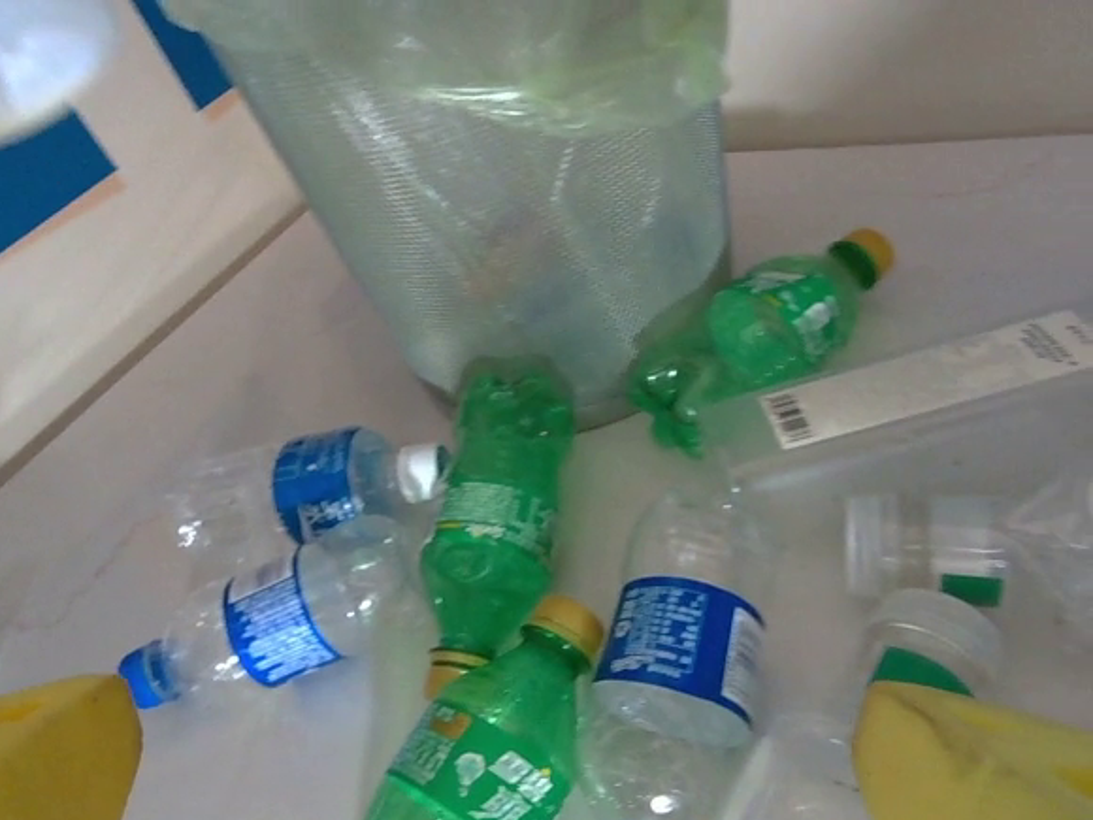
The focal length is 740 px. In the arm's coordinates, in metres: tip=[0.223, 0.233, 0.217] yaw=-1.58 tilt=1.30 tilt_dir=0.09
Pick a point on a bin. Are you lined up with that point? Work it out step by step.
Bin: pixel (490, 189)
Going straight down, the gripper lands: below the picture
Gap right in the picture ≈ -0.017 m
Gap up in the picture ≈ 0.257 m
Picture right, in the arm's axes = (cos(yaw), sin(yaw)) = (cos(-1.58), sin(-1.58)) = (-0.009, -1.000)
Picture up, in the arm's axes = (-sin(yaw), cos(yaw)) = (1.000, -0.009)
Move = gap right × picture right + gap up × picture up = -0.017 × (-0.009, -1.000) + 0.257 × (1.000, -0.009) = (0.257, 0.015) m
Target = tip + move = (0.223, 0.233) + (0.257, 0.015) = (0.480, 0.248) m
Distance to move = √(0.257² + 0.015²) = 0.257 m
Lined up (within 0.02 m)? 0.257 ≥ 0.02, so no
